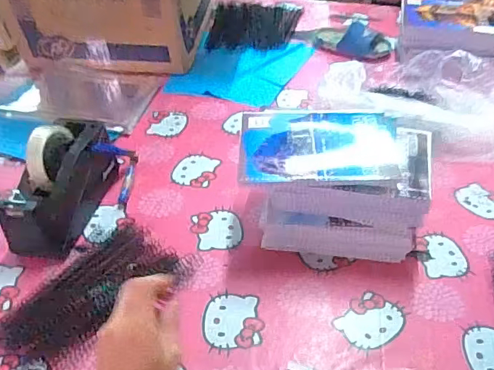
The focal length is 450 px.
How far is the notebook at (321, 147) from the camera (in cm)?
58.6
